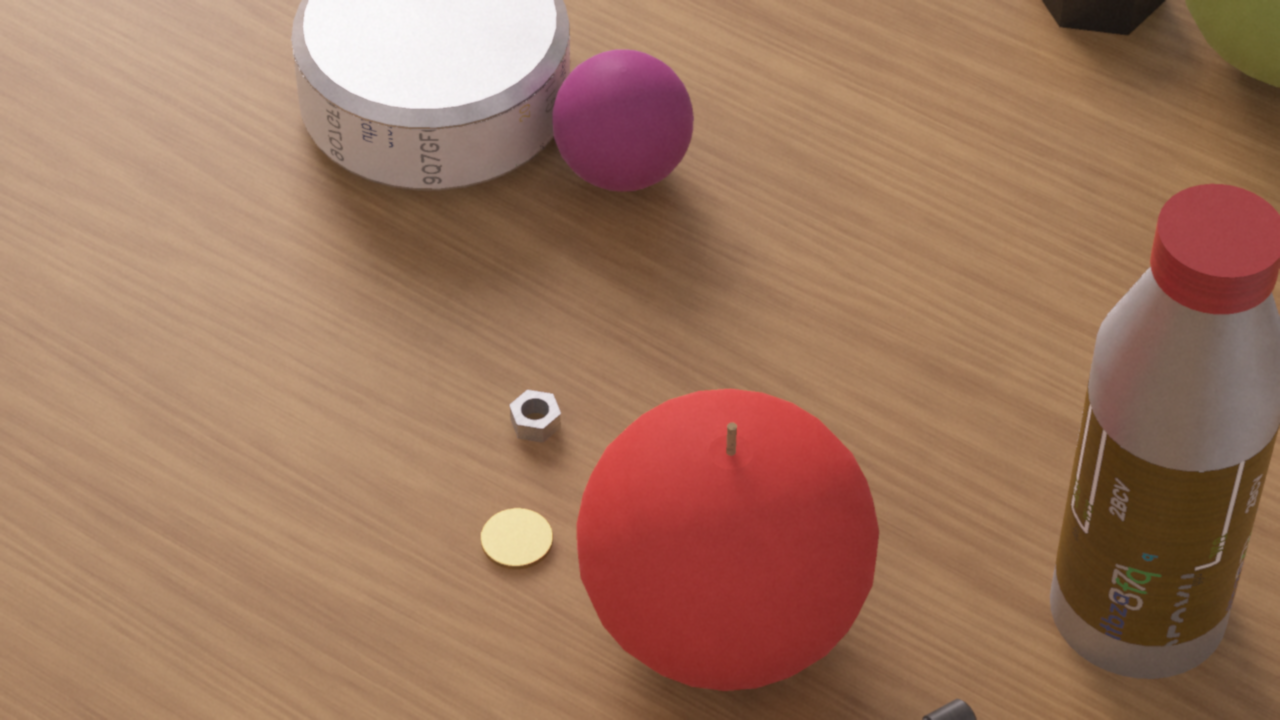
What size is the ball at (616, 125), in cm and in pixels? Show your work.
Physical span ≈ 4.2 cm
Edge pixels: (573, 170), (672, 70)
Span in the image = sqrt((672 - 573)^2 + (170 - 70)^2) = 141 px
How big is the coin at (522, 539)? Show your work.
Physical span ≈ 2.0 cm
Edge pixels: (481, 539), (552, 539)
Span in the image = 552 - 481 = 71 px
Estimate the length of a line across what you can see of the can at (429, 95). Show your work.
Physical span ≈ 7.8 cm
Edge pixels: (298, 95), (556, 95)
Span in the image = 556 - 298 = 258 px
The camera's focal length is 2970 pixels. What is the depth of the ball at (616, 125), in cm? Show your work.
Depth = focal length * physical span / span in the image = 2970 * 4.2 / 141 = 88.5 cm
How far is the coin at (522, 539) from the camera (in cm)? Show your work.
Depth = focal length * physical span / span in the image = 2970 * 2.0 / 71 = 83.7 cm
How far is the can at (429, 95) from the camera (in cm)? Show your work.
Depth = focal length * physical span / span in the image = 2970 * 7.8 / 258 = 89.8 cm
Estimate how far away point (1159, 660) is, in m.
0.786
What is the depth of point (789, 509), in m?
0.743
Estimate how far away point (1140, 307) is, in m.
0.712
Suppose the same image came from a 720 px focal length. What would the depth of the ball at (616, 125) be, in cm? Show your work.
Depth = focal length * physical span / span in the image = 720 * 4.2 / 141 = 21.4 cm
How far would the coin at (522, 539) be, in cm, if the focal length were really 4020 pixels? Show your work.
Depth = focal length * physical span / span in the image = 4020 * 2.0 / 71 = 113.2 cm
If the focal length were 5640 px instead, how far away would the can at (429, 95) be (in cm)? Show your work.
Depth = focal length * physical span / span in the image = 5640 * 7.8 / 258 = 170.5 cm
